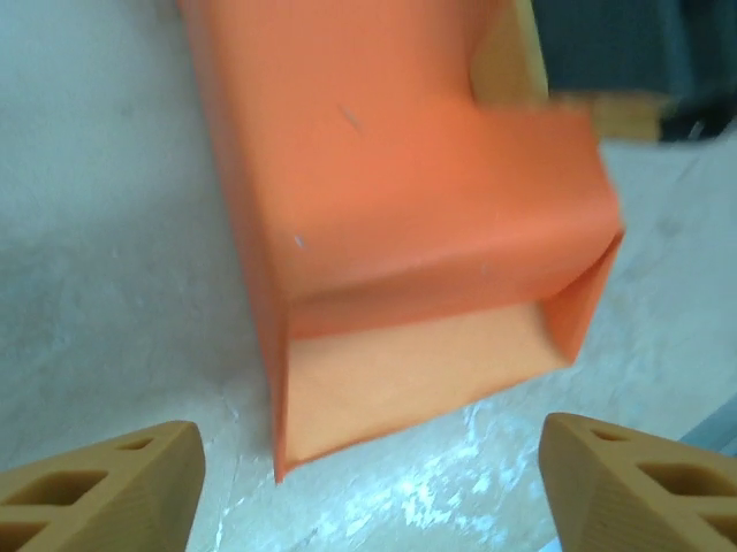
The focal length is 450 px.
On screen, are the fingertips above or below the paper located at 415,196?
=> The fingertips appear below the paper located at 415,196 in the image.
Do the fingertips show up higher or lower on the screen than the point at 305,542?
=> The fingertips are higher in the picture.
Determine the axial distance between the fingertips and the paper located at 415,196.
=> Along the gripper's pointing direction, the paper located at 415,196 lies ahead of the fingertips by 7.4 cm.
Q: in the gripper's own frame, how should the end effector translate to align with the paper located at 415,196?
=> Relative to where the gripper currently aims, the paper located at 415,196 lies 1.5 cm to the right and 3.0 cm up.
